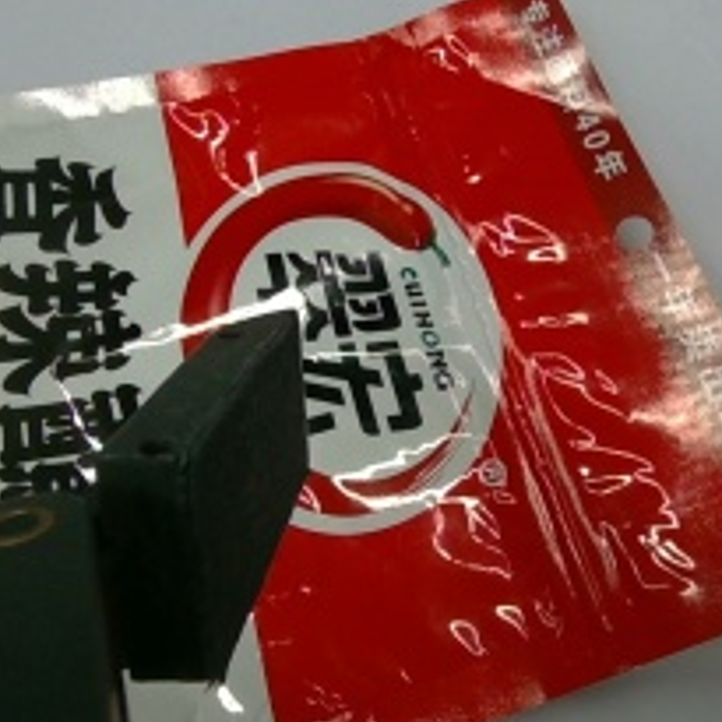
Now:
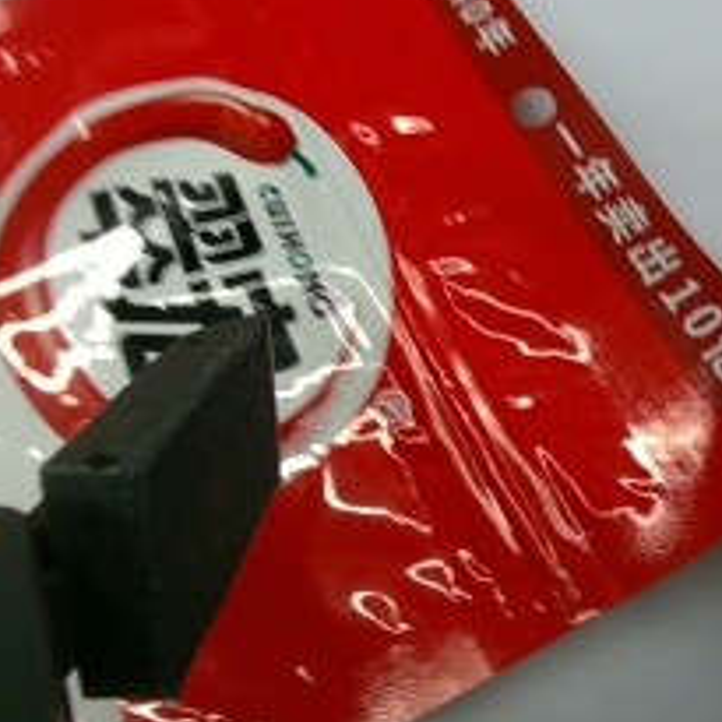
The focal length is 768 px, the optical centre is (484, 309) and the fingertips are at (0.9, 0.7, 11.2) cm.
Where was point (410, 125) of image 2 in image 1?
[530, 232]
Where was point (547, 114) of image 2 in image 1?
[646, 241]
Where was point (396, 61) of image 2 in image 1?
[523, 173]
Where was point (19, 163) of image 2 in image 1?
[210, 218]
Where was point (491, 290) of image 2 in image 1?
[582, 386]
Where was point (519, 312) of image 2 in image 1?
[604, 408]
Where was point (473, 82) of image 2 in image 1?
[587, 202]
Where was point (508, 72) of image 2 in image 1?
[618, 199]
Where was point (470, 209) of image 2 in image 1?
[572, 314]
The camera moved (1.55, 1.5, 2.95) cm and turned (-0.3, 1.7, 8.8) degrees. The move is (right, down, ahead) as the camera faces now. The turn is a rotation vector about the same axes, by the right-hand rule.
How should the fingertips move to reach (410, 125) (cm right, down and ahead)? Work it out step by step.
Same point in image 1: (530, 232)
Lens distortion: small
Corrected for the turn = (530, 232) rotated by (0.3, -1.7, -8.8) degrees = (495, 224)
Shift in y = 224 − 125 = 99 px
Pixels from centre = 224 − 309 = -85 px
Depth = (focal length × move down − pixels from centre × move ahead) / shift = (768 × 1.5 − (-85) × 2.95) / 99 = (1152 − (-250.75)) / 99 = 1402.75 / 99 = 14.2 cm
Right of the camera = (x − centre x) × depth / focal length = (410 − 484) × 14.2 / 768 = -1.4 cm
Down from the camera = (y − centre y) × depth / focal length = (125 − 309) × 14.2 / 768 = -3.4 cm
Offset = (right, down, depth) − fingertips = (-1.4, -3.4, 14.2) − (0.9, 0.7, 11.2) = (-2.3, -4.1, 3.0) cm
Is that point where the fingertips would close? no
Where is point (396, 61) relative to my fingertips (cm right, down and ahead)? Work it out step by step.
Same point in image 1: (523, 173)
Lens distortion: small
Corrected for the turn = (523, 173) rotated by (0.3, -1.7, -8.8) degrees = (479, 166)
Shift in y = 166 − 61 = 105 px
Pixels from centre = 166 − 309 = -143 px
Depth = (focal length × move down − pixels from centre × move ahead) / shift = (768 × 1.5 − (-143) × 2.95) / 105 = (1152 − (-421.85)) / 105 = 1573.85 / 105 = 15.0 cm
Right of the camera = (x − centre x) × depth / focal length = (396 − 484) × 15.0 / 768 = -1.7 cm
Down from the camera = (y − centre y) × depth / focal length = (61 − 309) × 15.0 / 768 = -4.8 cm
Offset = (right, down, depth) − fingertips = (-1.7, -4.8, 15.0) − (0.9, 0.7, 11.2) = (-2.6, -5.5, 3.8) cm
Is that point where the fingertips would close? no
